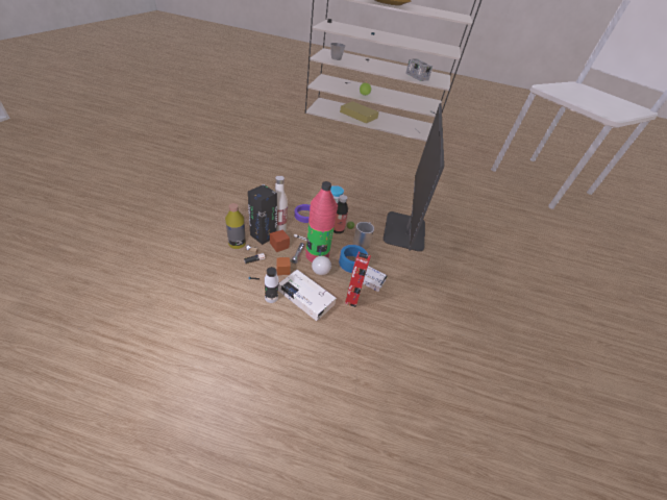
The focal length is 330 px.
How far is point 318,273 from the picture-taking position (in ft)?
3.732

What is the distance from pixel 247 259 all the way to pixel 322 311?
0.332 meters

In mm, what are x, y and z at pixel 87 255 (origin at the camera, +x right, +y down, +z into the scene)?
(-816, 19, 1098)

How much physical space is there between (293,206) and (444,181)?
0.845m

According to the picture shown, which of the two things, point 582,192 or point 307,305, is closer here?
point 307,305

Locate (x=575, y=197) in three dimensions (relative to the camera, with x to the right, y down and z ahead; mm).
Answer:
(1327, -288, 1817)

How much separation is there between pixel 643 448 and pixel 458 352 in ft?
1.650

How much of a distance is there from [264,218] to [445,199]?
933mm

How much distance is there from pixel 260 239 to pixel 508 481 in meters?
1.003

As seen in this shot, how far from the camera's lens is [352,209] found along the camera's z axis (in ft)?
4.827

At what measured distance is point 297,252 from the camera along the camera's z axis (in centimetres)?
120.5

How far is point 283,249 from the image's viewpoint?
1.232 meters

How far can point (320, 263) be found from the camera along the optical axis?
112.4cm

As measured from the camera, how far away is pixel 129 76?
2.244 m

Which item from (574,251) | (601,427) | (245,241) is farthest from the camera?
(574,251)

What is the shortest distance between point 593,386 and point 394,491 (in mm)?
697

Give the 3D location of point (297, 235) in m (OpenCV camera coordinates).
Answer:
(-0.140, -0.055, 1.287)

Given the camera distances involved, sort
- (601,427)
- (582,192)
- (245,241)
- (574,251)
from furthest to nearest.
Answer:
(582,192) > (574,251) > (245,241) > (601,427)

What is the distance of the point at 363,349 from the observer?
978 mm

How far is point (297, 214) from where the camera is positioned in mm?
1361

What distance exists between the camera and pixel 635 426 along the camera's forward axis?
0.913 m

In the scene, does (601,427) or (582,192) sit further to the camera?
(582,192)

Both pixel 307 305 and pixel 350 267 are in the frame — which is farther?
pixel 350 267
